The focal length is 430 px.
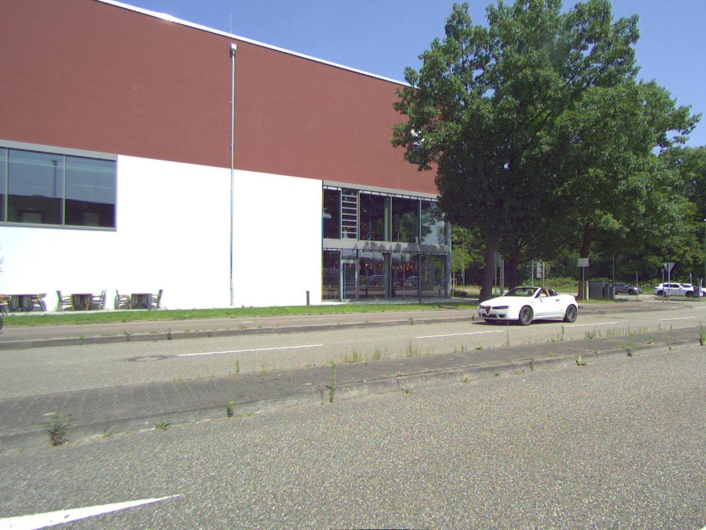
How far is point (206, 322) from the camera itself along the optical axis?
13.6 metres

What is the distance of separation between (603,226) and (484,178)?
1779cm

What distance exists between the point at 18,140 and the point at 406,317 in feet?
61.1

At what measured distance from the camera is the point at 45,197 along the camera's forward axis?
32.6 m

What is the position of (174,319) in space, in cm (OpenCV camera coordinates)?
(-568, 167, 1431)

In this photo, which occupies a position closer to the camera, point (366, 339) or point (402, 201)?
point (366, 339)

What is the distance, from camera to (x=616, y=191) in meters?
24.6

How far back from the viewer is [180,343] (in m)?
10.4

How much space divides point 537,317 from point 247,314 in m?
10.5

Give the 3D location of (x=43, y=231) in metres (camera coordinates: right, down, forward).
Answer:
(-13.91, -1.44, 20.65)

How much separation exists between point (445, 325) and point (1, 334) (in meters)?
11.9

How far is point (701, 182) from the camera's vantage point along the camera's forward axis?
75121mm

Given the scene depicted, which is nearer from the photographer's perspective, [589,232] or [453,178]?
[453,178]

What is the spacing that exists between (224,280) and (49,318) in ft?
34.9

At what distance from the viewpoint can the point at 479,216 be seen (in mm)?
23269

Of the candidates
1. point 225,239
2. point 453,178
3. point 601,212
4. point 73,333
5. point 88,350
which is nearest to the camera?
point 88,350

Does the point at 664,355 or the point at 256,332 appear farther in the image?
the point at 256,332

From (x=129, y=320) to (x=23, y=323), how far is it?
2689mm

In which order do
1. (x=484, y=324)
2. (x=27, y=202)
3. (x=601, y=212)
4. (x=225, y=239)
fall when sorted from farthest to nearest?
1. (x=27, y=202)
2. (x=601, y=212)
3. (x=225, y=239)
4. (x=484, y=324)

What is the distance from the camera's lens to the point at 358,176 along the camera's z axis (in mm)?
28053

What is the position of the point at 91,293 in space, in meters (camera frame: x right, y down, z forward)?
(-12.11, 1.25, 21.07)

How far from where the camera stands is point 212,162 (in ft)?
78.8

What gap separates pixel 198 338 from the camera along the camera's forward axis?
1147 cm
